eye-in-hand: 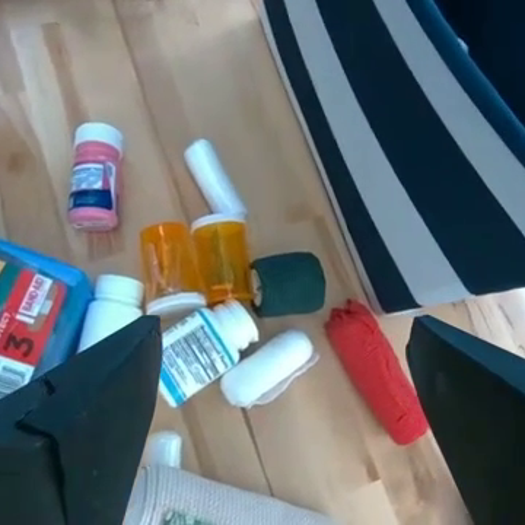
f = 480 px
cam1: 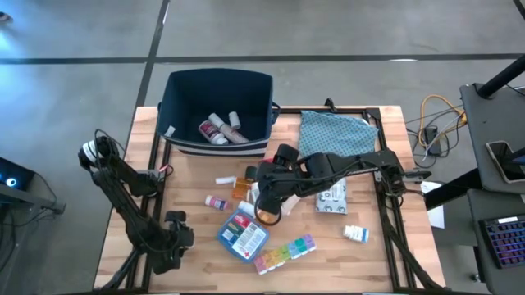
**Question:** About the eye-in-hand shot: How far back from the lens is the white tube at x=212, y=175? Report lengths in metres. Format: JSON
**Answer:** {"result_m": 0.406}

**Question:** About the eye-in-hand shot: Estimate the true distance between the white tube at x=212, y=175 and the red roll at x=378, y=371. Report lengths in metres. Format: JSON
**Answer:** {"result_m": 0.211}

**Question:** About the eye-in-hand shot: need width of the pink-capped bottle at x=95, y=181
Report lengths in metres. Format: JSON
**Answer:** {"result_m": 0.035}

